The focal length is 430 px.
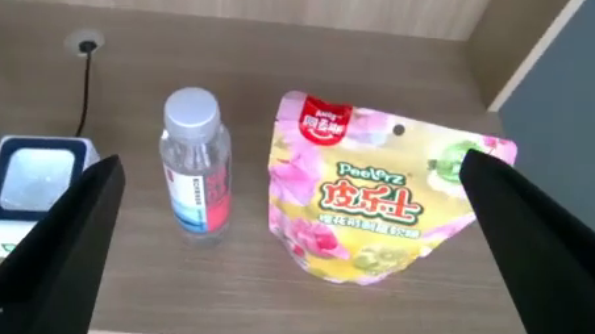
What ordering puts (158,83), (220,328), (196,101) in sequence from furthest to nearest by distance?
(158,83), (220,328), (196,101)

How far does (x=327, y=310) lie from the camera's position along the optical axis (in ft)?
1.408

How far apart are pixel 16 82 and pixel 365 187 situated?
48.9 centimetres

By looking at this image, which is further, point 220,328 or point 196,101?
point 220,328

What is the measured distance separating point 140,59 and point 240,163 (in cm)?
22.2

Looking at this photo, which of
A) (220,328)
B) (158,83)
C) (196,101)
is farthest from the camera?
(158,83)

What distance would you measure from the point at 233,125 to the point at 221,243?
164 mm

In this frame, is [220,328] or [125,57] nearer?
[220,328]

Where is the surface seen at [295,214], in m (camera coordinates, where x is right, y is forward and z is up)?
(-0.003, 0.376, -0.043)

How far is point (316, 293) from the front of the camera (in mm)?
437

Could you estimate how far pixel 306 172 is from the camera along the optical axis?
1.071ft

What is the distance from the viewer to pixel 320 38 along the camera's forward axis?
0.652 meters

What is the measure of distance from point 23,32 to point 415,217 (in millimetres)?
593

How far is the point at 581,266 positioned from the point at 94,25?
2.205 feet

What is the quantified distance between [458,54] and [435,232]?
419 mm

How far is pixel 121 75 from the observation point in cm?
56.2

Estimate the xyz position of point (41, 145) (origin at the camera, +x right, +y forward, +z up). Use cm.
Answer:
(-26.3, 41.2, 2.3)

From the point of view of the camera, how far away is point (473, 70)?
652 mm

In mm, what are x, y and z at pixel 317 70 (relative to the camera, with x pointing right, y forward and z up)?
(27, 617, 138)

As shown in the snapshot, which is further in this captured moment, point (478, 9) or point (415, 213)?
point (478, 9)

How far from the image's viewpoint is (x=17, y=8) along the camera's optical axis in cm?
60.3

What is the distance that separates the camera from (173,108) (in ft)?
0.926

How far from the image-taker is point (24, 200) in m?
0.382
